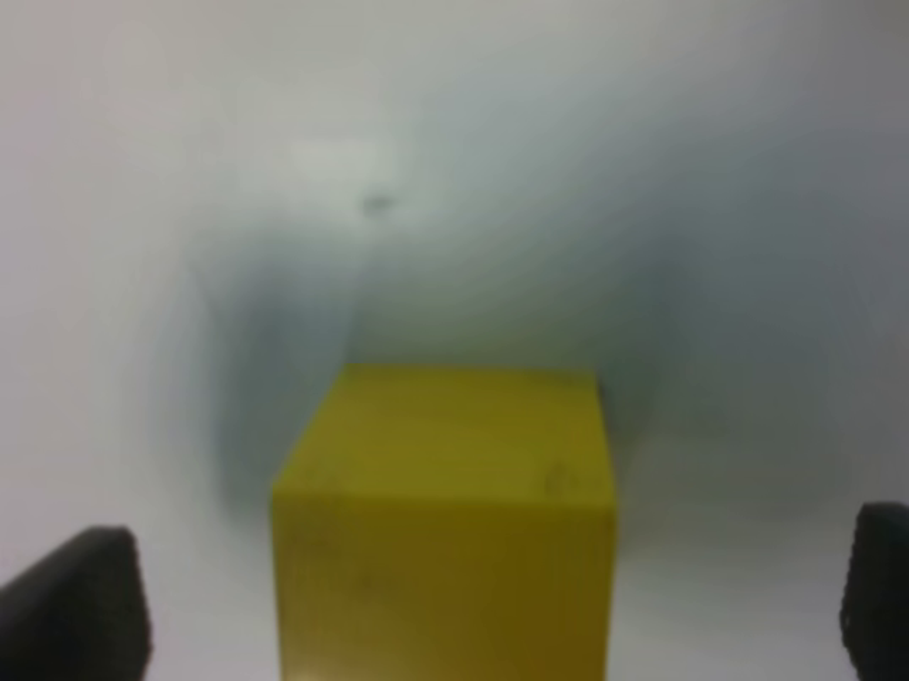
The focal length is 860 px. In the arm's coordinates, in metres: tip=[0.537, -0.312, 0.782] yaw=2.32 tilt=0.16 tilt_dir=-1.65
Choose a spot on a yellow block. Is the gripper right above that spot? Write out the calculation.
Yellow block: at (443, 504)
Spot straight below the gripper: (475, 556)
Offset right in the picture ≈ -0.002 m
Offset up in the picture ≈ 0.015 m
Picture right, in the arm's axes = (cos(yaw), sin(yaw)) = (cos(2.32), sin(2.32)) = (-0.681, 0.732)
Picture up, in the arm's axes = (-sin(yaw), cos(yaw)) = (-0.732, -0.681)
Move = offset right × picture right + offset up × picture up = -0.002 × (-0.681, 0.732) + 0.015 × (-0.732, -0.681) = (-0.010, -0.012) m
New position = tip + move = (0.537, -0.312) + (-0.010, -0.012) = (0.527, -0.324) m
Distance to move = √((-0.010)² + (-0.012)²) = 0.016 m
Lined up (within 0.02 m)? 0.016 < 0.02, so yes
